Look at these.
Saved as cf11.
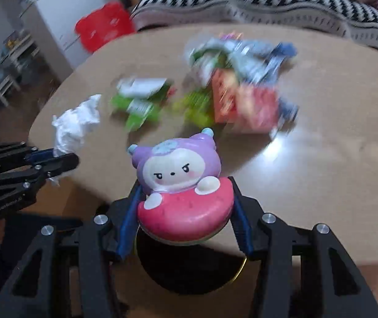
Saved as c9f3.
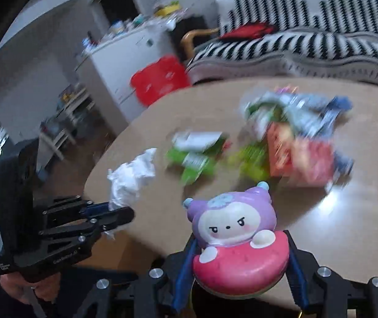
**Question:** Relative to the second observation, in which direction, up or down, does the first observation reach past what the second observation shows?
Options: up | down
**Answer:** down

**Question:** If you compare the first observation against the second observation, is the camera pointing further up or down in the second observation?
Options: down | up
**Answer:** up

